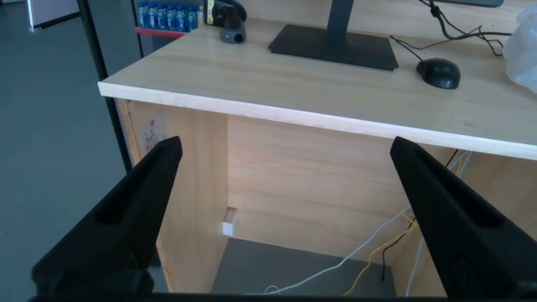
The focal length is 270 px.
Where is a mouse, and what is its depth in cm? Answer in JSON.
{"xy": [439, 71], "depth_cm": 41.3}
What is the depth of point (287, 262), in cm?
115.0
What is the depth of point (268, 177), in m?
0.981
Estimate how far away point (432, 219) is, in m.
0.098
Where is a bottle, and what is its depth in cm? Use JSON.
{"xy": [170, 20], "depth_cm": 133.7}
